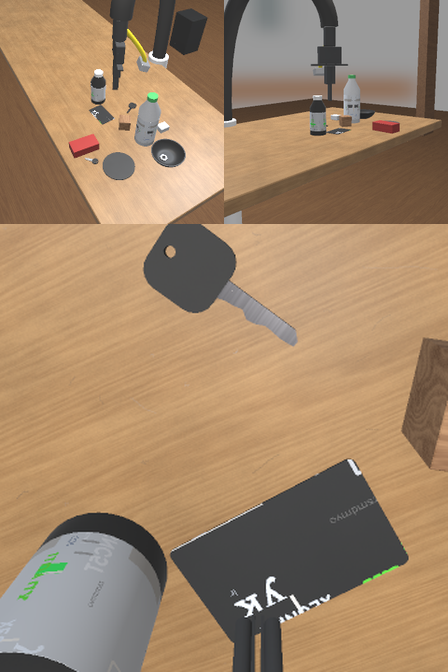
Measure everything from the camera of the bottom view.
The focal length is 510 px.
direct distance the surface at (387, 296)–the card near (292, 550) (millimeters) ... 108
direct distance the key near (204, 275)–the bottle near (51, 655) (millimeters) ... 123
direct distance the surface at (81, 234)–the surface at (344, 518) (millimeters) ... 145
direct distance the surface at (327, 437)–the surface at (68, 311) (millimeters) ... 106
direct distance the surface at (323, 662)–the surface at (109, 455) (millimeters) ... 133
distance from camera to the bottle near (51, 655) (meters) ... 0.15
